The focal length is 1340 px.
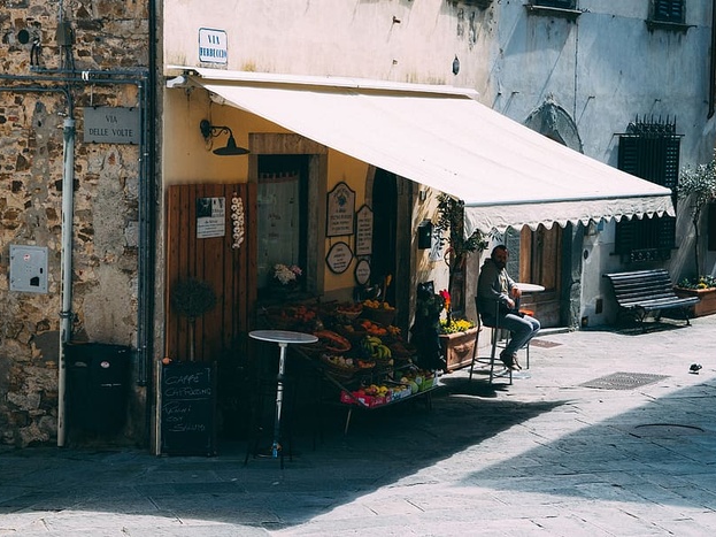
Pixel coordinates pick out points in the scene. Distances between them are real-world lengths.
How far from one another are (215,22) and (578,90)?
7536mm

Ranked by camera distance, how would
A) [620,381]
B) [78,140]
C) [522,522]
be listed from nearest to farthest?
[522,522] → [78,140] → [620,381]

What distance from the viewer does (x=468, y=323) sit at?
14.9 meters

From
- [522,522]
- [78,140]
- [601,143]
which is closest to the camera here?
[522,522]

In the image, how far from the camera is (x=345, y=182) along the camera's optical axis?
13.4 metres

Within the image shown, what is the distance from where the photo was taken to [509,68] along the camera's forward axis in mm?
16268

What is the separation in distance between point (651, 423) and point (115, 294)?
506 cm

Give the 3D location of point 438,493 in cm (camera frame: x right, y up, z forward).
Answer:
(59, -167, 993)

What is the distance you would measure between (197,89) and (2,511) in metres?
3.73

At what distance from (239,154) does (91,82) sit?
4.45ft

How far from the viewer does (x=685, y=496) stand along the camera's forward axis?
9.97 m

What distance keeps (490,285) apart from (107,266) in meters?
4.57

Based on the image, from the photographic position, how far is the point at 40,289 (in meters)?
11.1

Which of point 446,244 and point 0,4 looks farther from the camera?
point 446,244

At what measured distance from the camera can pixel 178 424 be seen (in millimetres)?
10706

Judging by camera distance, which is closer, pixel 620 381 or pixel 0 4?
pixel 0 4

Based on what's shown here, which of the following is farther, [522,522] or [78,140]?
[78,140]

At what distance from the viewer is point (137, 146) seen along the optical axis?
1064 centimetres

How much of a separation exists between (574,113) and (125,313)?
8406 mm

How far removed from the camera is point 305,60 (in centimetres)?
1237

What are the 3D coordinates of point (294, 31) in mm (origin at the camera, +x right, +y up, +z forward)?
(-573, 2146, 12192)

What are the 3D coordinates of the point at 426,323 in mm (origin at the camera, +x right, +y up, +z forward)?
(673, -539, 13120)

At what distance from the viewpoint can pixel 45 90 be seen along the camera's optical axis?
35.9 feet
